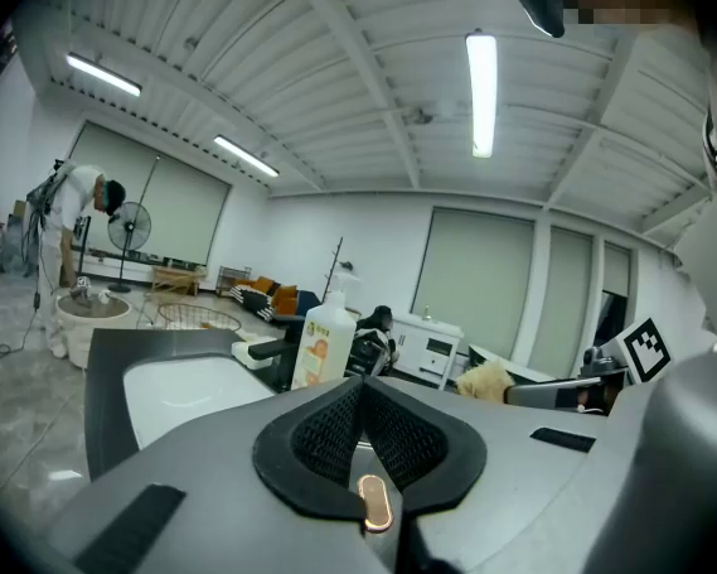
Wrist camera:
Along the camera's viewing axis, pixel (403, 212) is 3.07m out.
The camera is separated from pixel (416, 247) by 2.93m.
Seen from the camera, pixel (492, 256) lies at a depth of 2.50m.
